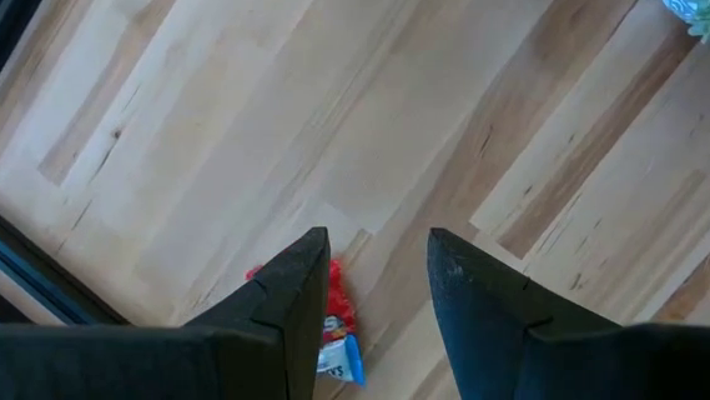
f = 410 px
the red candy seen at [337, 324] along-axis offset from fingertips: 13 cm
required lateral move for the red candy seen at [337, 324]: Left
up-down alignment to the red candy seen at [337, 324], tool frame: 13 cm down
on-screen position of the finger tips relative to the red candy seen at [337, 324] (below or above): Above
